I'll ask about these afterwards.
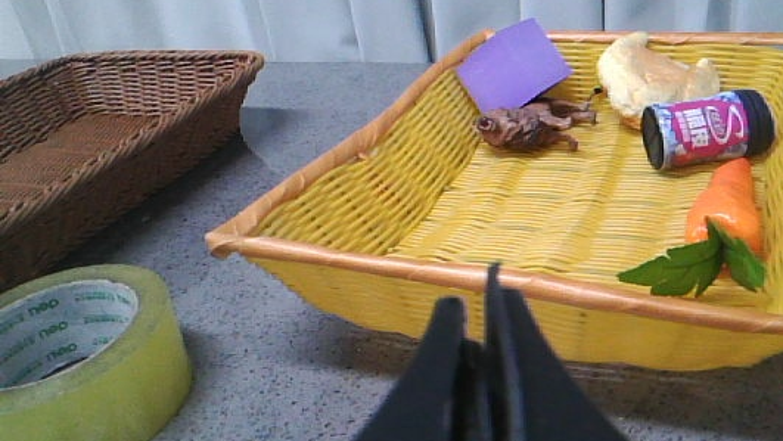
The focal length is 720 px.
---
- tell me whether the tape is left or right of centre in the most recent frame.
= left
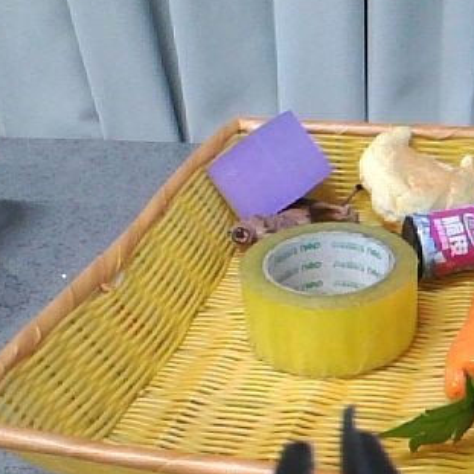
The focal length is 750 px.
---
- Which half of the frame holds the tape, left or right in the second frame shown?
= right
